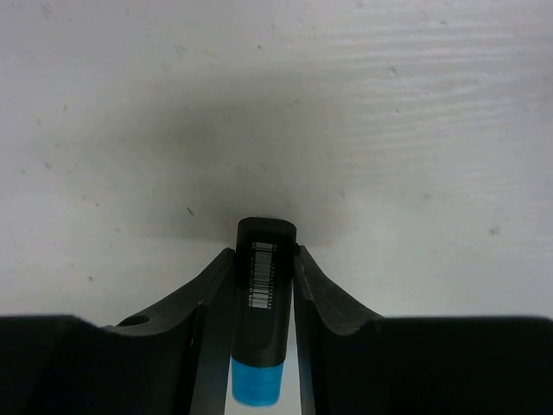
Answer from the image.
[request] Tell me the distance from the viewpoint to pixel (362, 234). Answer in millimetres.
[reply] approx. 150 mm
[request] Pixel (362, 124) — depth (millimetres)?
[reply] approx. 128 mm
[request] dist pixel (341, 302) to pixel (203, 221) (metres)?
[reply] approx. 0.086 m
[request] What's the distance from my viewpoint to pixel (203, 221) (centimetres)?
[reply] approx. 15.4 cm
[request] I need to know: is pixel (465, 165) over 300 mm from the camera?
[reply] no
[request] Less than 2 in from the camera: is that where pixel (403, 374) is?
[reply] yes
